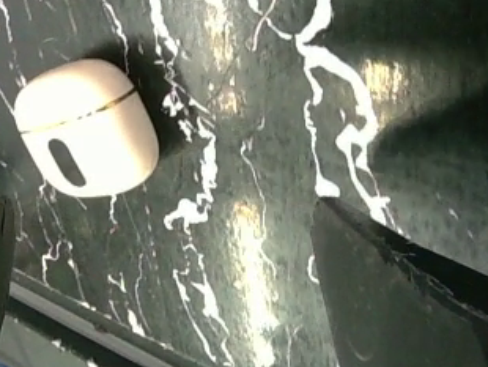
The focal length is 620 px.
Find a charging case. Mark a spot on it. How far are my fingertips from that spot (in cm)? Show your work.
Where the fingertips would meet: pixel (157, 210), depth ~ 14.9 cm
Charging case: pixel (84, 123), depth ~ 18.7 cm
Ahead = object depth - fingertip depth = 18.7 - 14.9 = 3.8 cm
Right of the fingertips ~ -2.3 cm
Down from the fingertips ~ -2.1 cm
Straight-line distance = sqrt(ahead**2 + right**2 + down**2) = sqrt(3.8**2 + (-2.3)**2 + (-2.1)**2) = 4.9 cm
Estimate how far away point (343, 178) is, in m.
0.16
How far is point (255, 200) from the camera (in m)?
0.19
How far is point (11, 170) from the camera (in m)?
0.28
